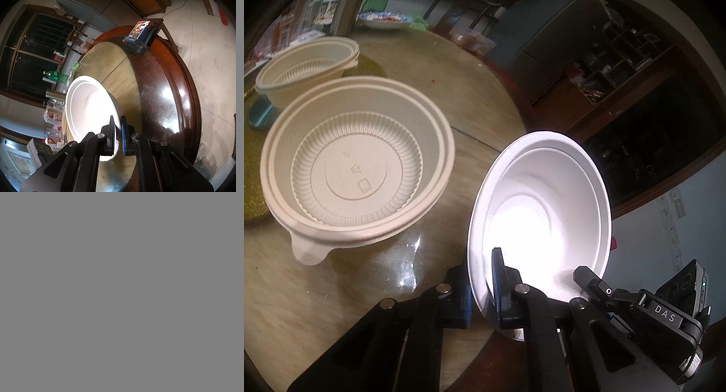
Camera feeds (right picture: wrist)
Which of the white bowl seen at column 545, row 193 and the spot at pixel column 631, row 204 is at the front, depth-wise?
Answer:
white bowl seen at column 545, row 193
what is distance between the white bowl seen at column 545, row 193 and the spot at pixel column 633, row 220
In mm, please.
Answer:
1612
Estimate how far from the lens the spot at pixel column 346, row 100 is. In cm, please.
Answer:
11.2
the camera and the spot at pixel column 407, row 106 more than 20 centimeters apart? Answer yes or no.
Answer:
No.
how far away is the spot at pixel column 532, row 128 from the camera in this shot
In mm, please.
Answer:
408
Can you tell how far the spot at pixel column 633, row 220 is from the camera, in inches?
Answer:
47.1
